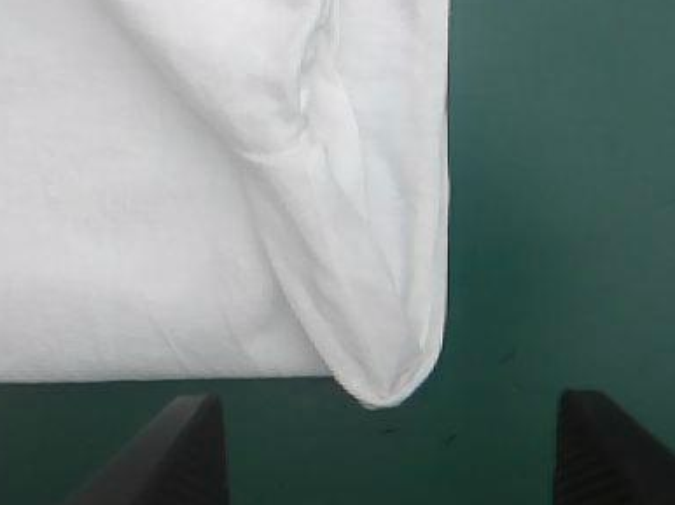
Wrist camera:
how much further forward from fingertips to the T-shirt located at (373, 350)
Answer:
Roughly 13cm
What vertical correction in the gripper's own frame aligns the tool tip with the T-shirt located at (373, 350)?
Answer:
Down by 5cm
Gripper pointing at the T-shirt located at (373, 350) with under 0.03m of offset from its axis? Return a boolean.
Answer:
False
